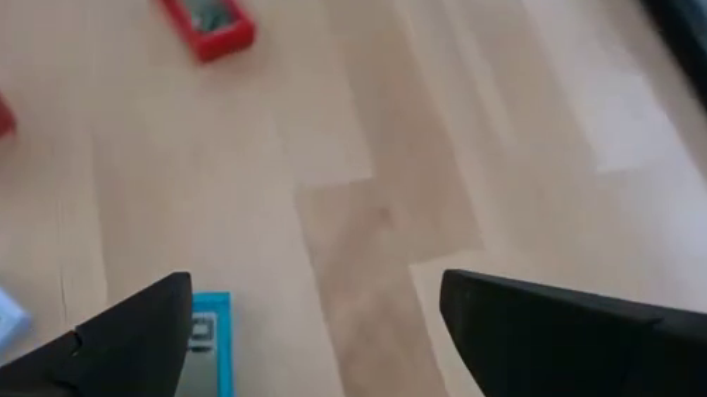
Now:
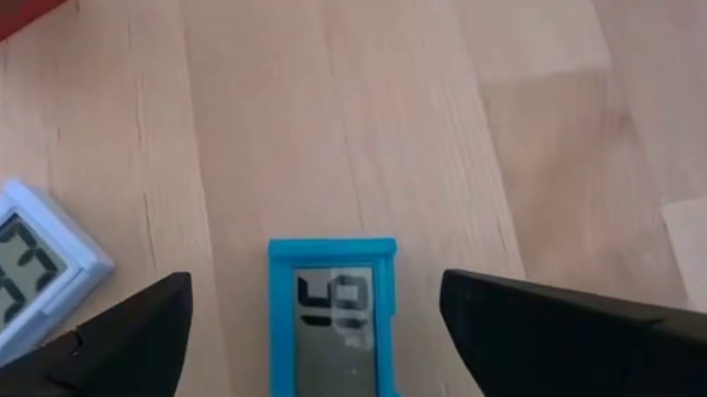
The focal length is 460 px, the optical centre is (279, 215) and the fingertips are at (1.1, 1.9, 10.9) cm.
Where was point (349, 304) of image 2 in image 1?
[201, 337]
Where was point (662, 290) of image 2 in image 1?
[410, 321]
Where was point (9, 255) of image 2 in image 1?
out of view
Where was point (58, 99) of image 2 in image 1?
out of view
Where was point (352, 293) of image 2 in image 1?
[203, 329]
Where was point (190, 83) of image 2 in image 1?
[96, 189]
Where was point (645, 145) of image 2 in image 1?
[399, 229]
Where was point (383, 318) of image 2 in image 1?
[224, 346]
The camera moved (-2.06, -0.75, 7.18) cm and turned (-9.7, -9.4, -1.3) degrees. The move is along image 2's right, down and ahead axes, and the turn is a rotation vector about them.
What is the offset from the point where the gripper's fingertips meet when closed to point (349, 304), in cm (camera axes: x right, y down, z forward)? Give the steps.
In image 1: (201, 337)
Lens distortion: small
Without the rotation = (201, 337) rotated by (9.7, 9.4, 1.3) degrees = (277, 254)
Disparity in x = 277 - 349 = -72 px
Pixels from centre = 277 - 279 = -2 px
Depth = (focal length × move right - pixels from centre × move ahead) / disparity = (460 × (-2.06) - (-2) × 7.18) / (-72) = (-947.6 - (-14.36)) / (-72) = -933.24 / (-72) = 13.0 cm
Right of the camera = (x - centre x) × depth / focal length = (349 - 279) × 13.0 / 460 = 2.0 cm
Down from the camera = (y - centre y) × depth / focal length = (304 - 215) × 13.0 / 460 = 2.5 cm
Offset = (right, down, depth) - fingertips = (2.0, 2.5, 13.0) - (1.1, 1.9, 10.9) = (0.9, 0.6, 2.1) cm
Between the fingers? no
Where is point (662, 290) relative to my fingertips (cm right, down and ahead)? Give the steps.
In image 1: (410, 321)
Lens distortion: small
Without the rotation = (410, 321) rotated by (9.7, 9.4, 1.3) degrees = (490, 249)
Disparity in x = 490 - 662 = -172 px
Pixels from centre = 490 - 279 = 211 px
Depth = (focal length × move right - pixels from centre × move ahead) / disparity = (460 × (-2.06) - 211 × 7.18) / (-172) = (-947.6 - 1514.98) / (-172) = -2462.58 / (-172) = 14.3 cm
Right of the camera ≈ 12.1 cm
Down from the camera ≈ 2.4 cm
Offset = (right, down, depth) - fingertips = (12.1, 2.4, 14.3) - (1.1, 1.9, 10.9) = (11.0, 0.5, 3.4) cm
Between the fingers? no
